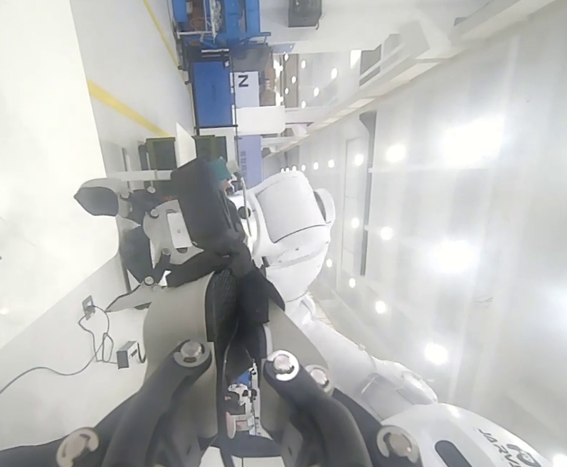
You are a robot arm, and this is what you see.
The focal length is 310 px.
Question: Find which of the surface at [347, 87] and the surface at [531, 352] lies farther from the camera.
Answer: the surface at [347, 87]

Question: How far from the camera would you say the surface at [307, 4] is?
Answer: about 5.45 metres

Question: Going by depth from the camera, is the surface at [323, 206] the nearer one relative to the surface at [398, 109]? Answer yes or no.
Answer: yes

